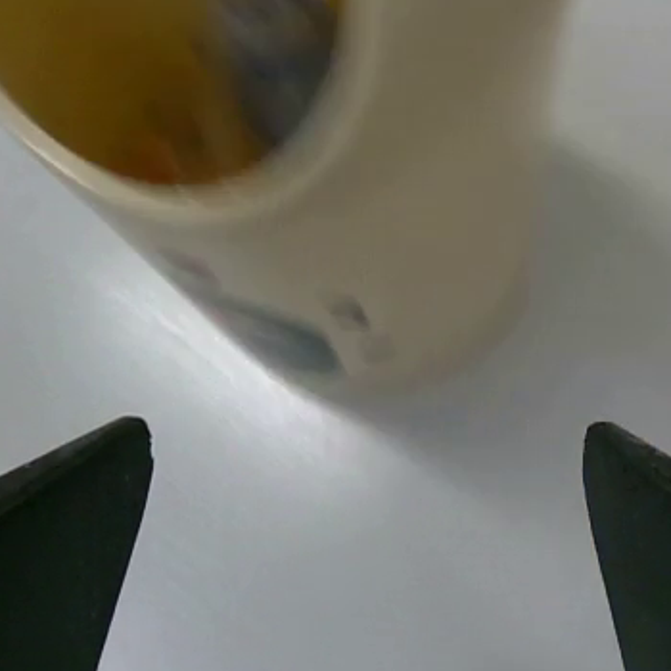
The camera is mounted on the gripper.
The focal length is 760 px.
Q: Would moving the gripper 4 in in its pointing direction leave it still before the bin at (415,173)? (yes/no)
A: No.
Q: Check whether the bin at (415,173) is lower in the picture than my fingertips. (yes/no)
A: No.
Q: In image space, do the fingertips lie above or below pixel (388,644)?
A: Above.
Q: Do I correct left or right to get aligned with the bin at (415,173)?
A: right
